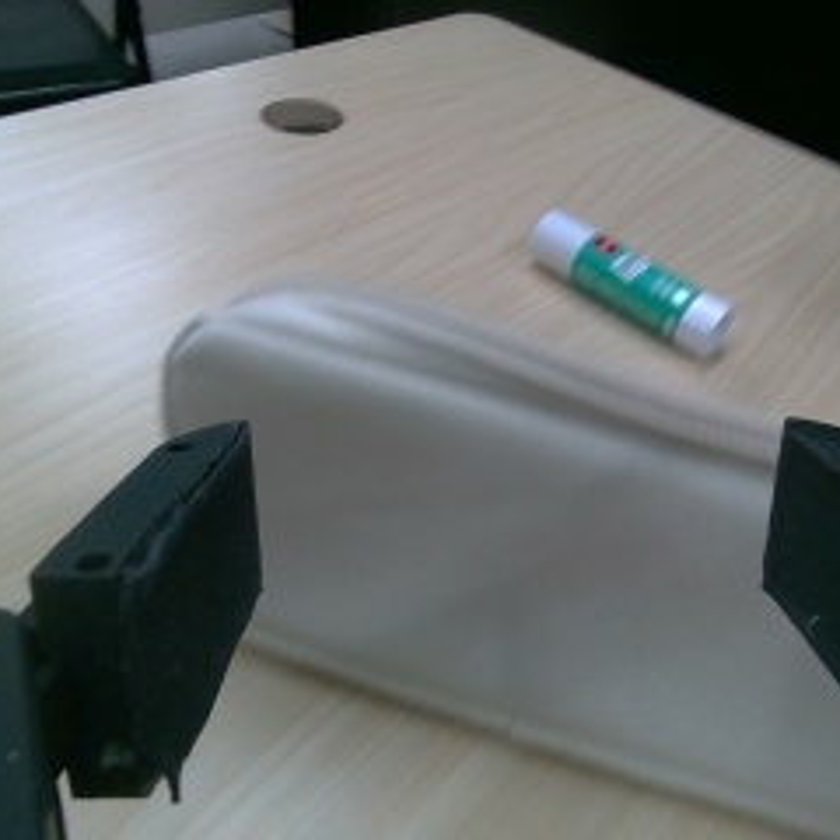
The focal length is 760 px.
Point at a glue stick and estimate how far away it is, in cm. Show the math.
Pixel: (631, 281)
Endpoints: (534, 234), (725, 337)
Size in the image = sqrt((725 - 534)^2 + (337 - 234)^2) = 217 px
True size: about 9.8 cm
Depth = focal length * true size / size in the image = 760 * 9.8 / 217 = 34.3 cm
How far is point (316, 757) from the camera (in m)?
0.202
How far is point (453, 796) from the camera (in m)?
0.199
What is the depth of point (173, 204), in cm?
37.7
